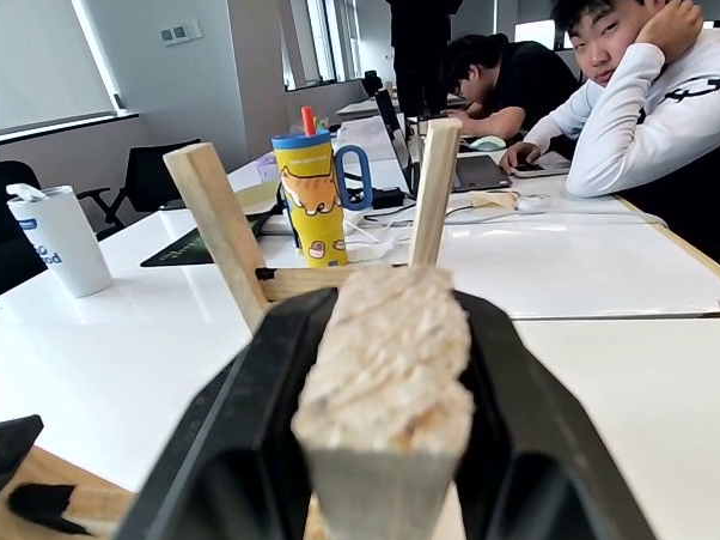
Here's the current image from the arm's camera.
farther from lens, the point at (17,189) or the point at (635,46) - The point at (635,46)
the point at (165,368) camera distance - 0.423m
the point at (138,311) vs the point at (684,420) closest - The point at (684,420)
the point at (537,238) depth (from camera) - 0.593m
